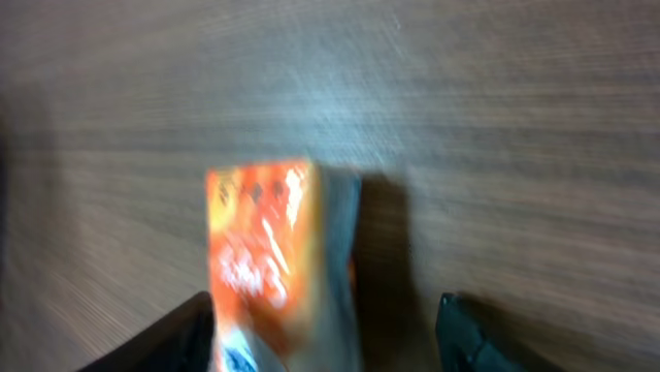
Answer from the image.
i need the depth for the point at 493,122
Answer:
about 9.2 cm
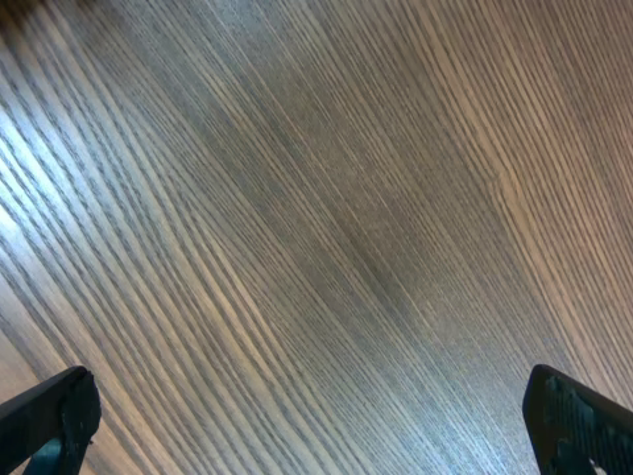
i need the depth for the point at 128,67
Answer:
about 17.9 cm
